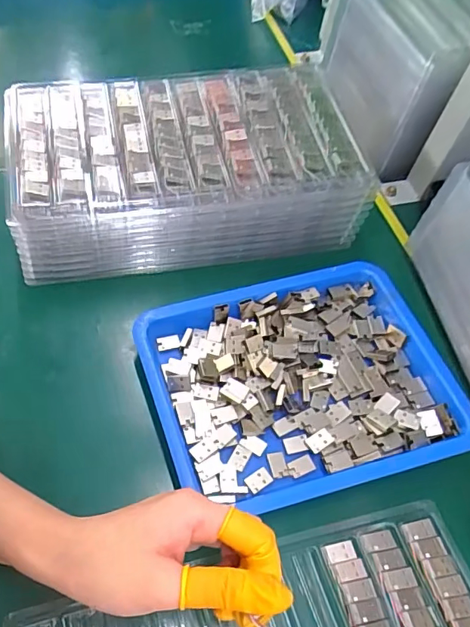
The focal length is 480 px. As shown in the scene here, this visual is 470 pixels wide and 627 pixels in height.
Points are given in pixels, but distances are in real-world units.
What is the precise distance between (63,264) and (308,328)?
211 millimetres

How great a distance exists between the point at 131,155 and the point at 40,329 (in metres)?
0.16

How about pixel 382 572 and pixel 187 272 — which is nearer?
pixel 382 572

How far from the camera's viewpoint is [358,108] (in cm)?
69.1

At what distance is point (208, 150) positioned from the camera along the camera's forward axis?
0.43 metres

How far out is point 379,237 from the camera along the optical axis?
47.4cm

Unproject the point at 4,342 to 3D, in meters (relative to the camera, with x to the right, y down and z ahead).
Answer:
(-0.191, 0.024, 0.375)

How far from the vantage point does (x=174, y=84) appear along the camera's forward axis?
467 mm

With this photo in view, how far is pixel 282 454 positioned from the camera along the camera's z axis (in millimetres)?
343

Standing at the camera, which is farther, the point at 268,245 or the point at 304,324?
the point at 268,245

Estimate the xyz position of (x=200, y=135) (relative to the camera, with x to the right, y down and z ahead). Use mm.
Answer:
(-33, -147, 438)

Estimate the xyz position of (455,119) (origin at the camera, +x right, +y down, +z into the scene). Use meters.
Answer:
(0.179, -0.157, 0.473)

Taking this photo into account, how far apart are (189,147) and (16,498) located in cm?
31.3

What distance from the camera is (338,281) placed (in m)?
0.43

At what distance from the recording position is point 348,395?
377 millimetres

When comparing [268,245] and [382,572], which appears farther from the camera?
[268,245]

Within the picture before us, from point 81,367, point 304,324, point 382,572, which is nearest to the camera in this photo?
point 382,572

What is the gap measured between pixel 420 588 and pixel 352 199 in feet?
0.97

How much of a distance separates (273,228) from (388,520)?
246 millimetres

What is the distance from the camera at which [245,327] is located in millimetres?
391

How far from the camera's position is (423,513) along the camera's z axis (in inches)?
13.23

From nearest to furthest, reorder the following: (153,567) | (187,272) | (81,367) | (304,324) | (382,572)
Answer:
(153,567), (382,572), (81,367), (304,324), (187,272)

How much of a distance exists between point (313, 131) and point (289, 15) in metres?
0.34
